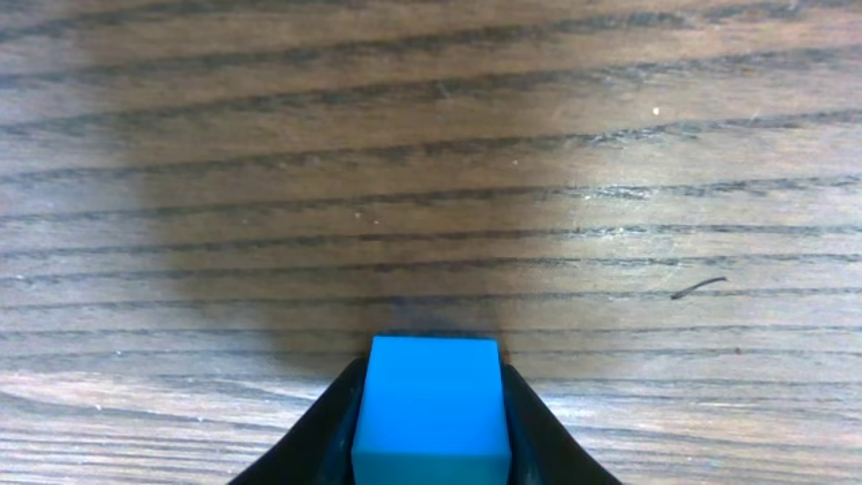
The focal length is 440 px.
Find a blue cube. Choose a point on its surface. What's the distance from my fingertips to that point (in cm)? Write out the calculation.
Where the fingertips would meet: pixel (430, 382), depth ≈ 9.9 cm
Blue cube: pixel (433, 433), depth ≈ 7.2 cm
Forward = object depth - fingertip depth = 7.2 - 9.9 = -2.7 cm
Right of the fingertips ≈ 0.0 cm
Down from the fingertips ≈ 0.0 cm
Distance = sqrt(forward^2 + right^2 + down^2) = sqrt((-2.7)^2 + 0.0^2 + 0.0^2) = 2.7 cm
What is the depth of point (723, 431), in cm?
10.6
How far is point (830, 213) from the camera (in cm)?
7.5
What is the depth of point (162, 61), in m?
0.067
